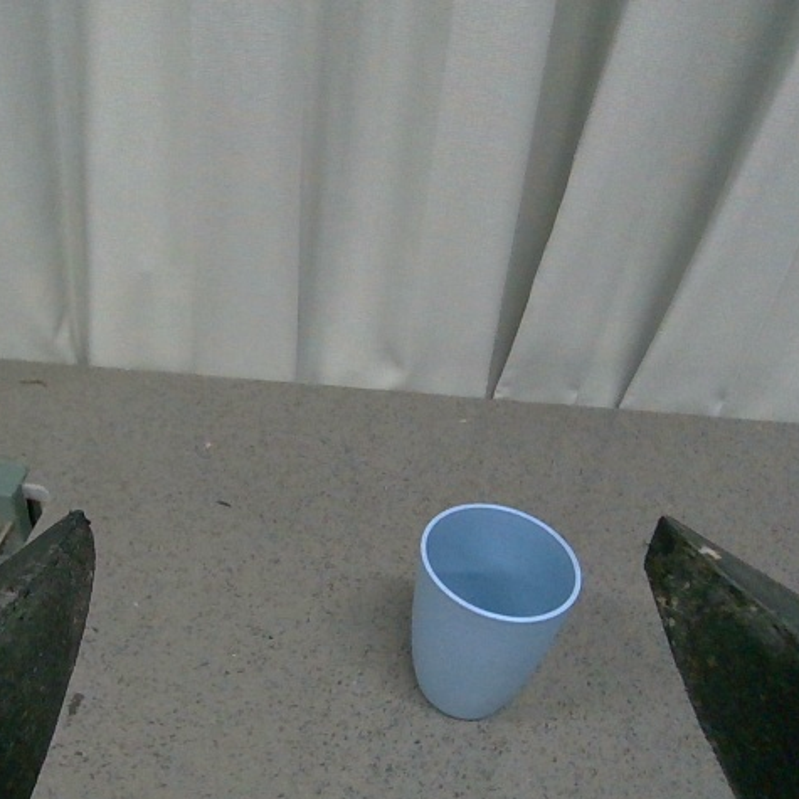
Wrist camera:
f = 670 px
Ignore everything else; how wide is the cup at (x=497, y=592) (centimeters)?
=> Approximately 7.0 cm.
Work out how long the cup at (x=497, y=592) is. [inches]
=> Approximately 4.4 in.
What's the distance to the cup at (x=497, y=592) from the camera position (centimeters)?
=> Approximately 38.4 cm.
